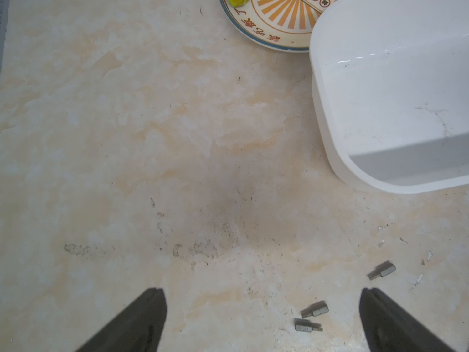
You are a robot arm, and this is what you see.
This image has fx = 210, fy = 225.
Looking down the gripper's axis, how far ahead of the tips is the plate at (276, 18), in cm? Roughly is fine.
Still 24 centimetres.
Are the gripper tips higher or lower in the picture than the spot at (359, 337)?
In the picture, the gripper tips appear higher than the spot at (359, 337).
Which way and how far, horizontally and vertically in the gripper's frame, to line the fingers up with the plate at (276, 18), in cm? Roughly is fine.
Move the gripper 3 centimetres to the right and 13 centimetres up.
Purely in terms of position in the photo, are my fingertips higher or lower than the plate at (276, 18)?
The fingertips are lower in the photo.
